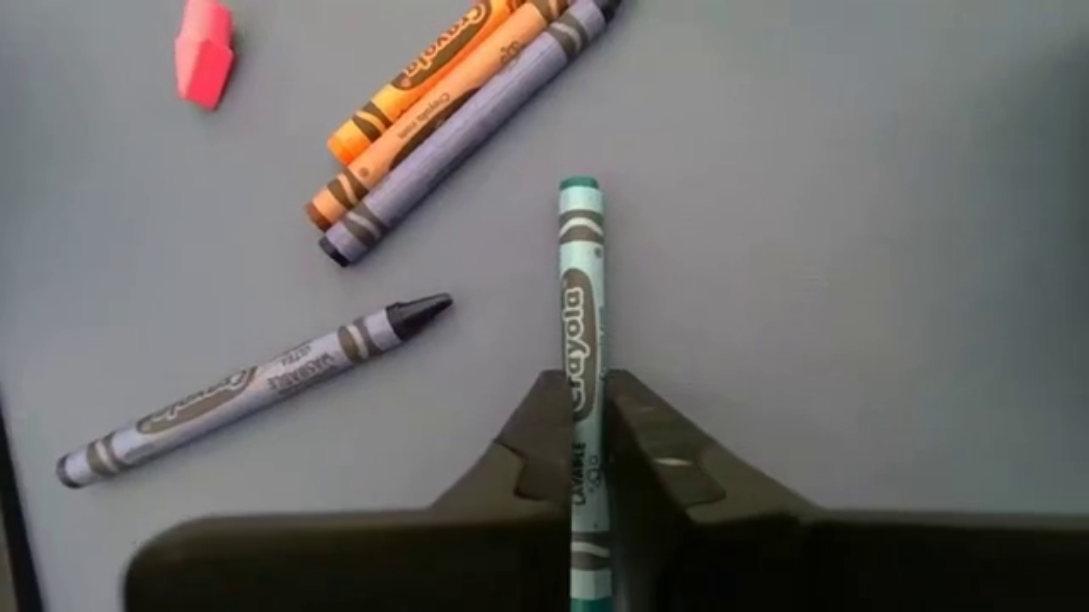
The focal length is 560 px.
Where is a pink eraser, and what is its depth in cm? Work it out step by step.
Pixel: (203, 48)
Edges: (176, 55), (233, 55)
Size in pixels = 233 - 176 = 57 px
Physical size: about 1.1 cm
Distance = focal length * physical size / size in pixels = 560 * 1.1 / 57 = 10.8 cm
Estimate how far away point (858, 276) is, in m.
0.092
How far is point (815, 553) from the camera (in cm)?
3.6
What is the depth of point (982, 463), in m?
0.085
